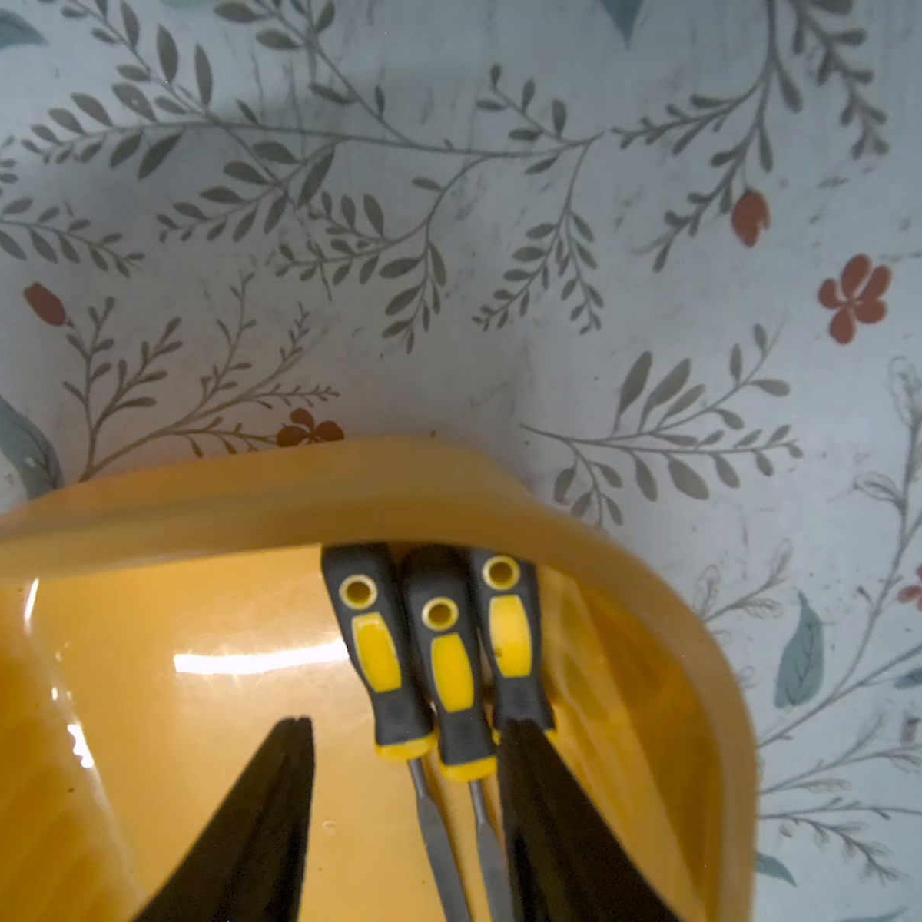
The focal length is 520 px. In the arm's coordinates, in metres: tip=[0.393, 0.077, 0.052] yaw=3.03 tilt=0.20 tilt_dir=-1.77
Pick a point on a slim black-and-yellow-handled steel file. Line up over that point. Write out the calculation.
Slim black-and-yellow-handled steel file: pixel (503, 578)
Spot straight below the gripper: (413, 649)
Offset right in the picture ≈ 0.020 m
Offset up in the picture ≈ 0.016 m
Picture right, in the arm's axes = (cos(yaw), sin(yaw)) = (cos(3.03), sin(3.03)) = (-0.994, 0.111)
Picture up, in the arm's axes = (-sin(yaw), cos(yaw)) = (-0.111, -0.994)
Move = offset right × picture right + offset up × picture up = 0.020 × (-0.994, 0.111) + 0.016 × (-0.111, -0.994) = (-0.022, -0.014) m
New position = tip + move = (0.393, 0.077) + (-0.022, -0.014) = (0.371, 0.063) m
Distance to move = √((-0.022)² + (-0.014)²) = 0.026 m
Already lined up (within 0.02 m)? 0.026 ≥ 0.02, so no
